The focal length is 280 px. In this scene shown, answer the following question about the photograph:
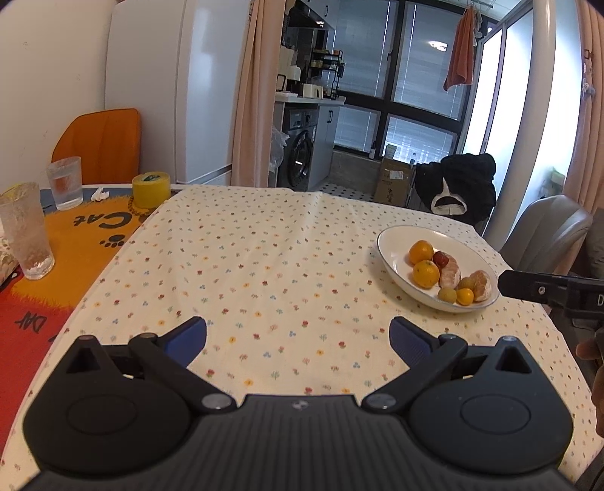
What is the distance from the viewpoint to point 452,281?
1.221ft

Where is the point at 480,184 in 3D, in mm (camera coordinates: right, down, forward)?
(857, -323, 1104)

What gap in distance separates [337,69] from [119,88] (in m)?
2.206

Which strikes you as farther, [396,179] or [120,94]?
[396,179]

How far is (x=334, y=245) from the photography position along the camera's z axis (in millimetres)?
452

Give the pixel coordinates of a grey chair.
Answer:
(547, 227)

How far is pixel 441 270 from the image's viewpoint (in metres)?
0.395

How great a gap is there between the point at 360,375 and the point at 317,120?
2197 mm

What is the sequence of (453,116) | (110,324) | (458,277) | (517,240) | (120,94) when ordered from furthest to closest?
1. (453,116)
2. (517,240)
3. (120,94)
4. (458,277)
5. (110,324)

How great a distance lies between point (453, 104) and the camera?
2.189 m

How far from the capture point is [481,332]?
309 millimetres

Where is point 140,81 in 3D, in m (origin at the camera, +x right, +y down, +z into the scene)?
(-0.627, -0.675, 0.820)

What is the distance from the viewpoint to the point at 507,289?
0.516 ft

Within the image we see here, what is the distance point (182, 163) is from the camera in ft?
3.102

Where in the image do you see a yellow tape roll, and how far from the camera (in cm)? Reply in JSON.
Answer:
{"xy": [150, 190], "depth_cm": 46.8}

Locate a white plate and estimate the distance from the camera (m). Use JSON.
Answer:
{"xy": [393, 242], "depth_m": 0.433}

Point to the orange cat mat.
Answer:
[49,242]

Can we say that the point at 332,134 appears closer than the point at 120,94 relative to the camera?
No

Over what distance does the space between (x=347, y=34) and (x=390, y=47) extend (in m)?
0.491

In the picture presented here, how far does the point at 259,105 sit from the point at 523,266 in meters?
1.445

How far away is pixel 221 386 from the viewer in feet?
0.720
